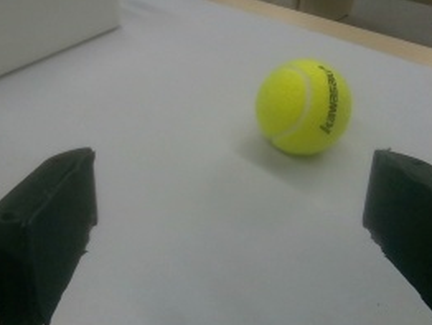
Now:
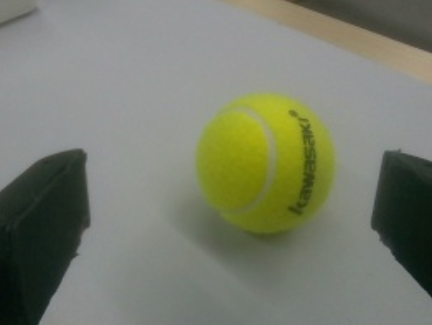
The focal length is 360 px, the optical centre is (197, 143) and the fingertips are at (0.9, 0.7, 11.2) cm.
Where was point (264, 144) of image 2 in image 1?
[303, 84]
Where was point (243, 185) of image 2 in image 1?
[290, 111]
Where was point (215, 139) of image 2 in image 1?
[270, 86]
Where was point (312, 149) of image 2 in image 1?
[334, 88]
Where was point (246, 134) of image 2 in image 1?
[290, 79]
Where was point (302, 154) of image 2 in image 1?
[328, 90]
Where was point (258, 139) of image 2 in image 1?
[298, 81]
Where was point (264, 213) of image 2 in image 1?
[304, 131]
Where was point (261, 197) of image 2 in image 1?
[302, 117]
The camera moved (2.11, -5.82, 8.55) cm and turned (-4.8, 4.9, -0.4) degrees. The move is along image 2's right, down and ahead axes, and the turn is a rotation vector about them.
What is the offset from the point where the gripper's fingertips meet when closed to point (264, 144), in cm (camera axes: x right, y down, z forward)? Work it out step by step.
In image 1: (303, 84)
Lens distortion: small
Corrected for the turn = (303, 84) rotated by (4.8, -4.9, 0.4) degrees = (272, 55)
Parallax in y = 55 - 144 = -89 px
Pixels from centre = 55 - 143 = -88 px
Depth = (focal length * move down - pixels from centre * move ahead) / parallax = (360 * (-5.82) - (-88) * 8.55) / (-89) = (-2095.2 - (-752.4)) / (-89) = -1342.8 / (-89) = 15.1 cm
Right of the camera = (x - centre x) * depth / focal length = (264 - 197) * 15.1 / 360 = 2.8 cm
Down from the camera = (y - centre y) * depth / focal length = (144 - 143) * 15.1 / 360 = 0.0 cm
From the fingertips = (right, down, depth) - fingertips = (2.8, 0.0, 15.1) - (0.9, 0.7, 11.2) = (1.9, -0.7, 3.9) cm
Between the fingers? no
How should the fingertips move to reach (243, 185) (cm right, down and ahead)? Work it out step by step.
In image 1: (290, 111)
Lens distortion: small
Corrected for the turn = (290, 111) rotated by (4.8, -4.9, 0.4) degrees = (259, 82)
Parallax in y = 82 - 185 = -103 px
Pixels from centre = 82 - 143 = -61 px
Depth = (focal length * move down - pixels from centre * move ahead) / parallax = (360 * (-5.82) - (-61) * 8.55) / (-103) = (-2095.2 - (-521.55)) / (-103) = -1573.65 / (-103) = 15.3 cm
Right of the camera = (x - centre x) * depth / focal length = (243 - 197) * 15.3 / 360 = 2.0 cm
Down from the camera = (y - centre y) * depth / focal length = (185 - 143) * 15.3 / 360 = 1.8 cm
From the fingertips = (right, down, depth) - fingertips = (2.0, 1.8, 15.3) - (0.9, 0.7, 11.2) = (1.1, 1.1, 4.1) cm
Between the fingers? no
